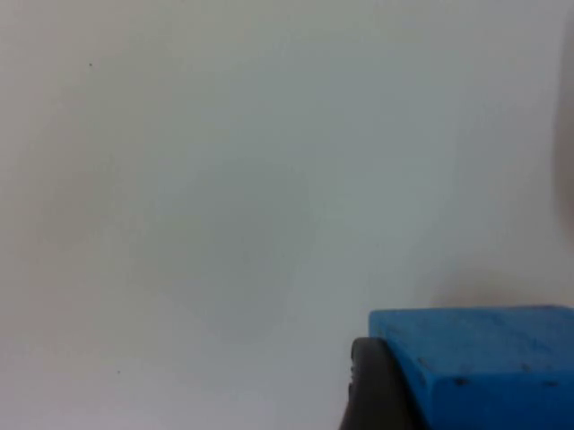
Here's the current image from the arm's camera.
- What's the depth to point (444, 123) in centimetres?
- Looks like 36.4 centimetres.
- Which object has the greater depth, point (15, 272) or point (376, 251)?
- Point (376, 251) is the more distant one.
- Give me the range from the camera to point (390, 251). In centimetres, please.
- 32.5 centimetres from the camera.
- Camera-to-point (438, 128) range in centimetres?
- Somewhere near 36.1 centimetres.
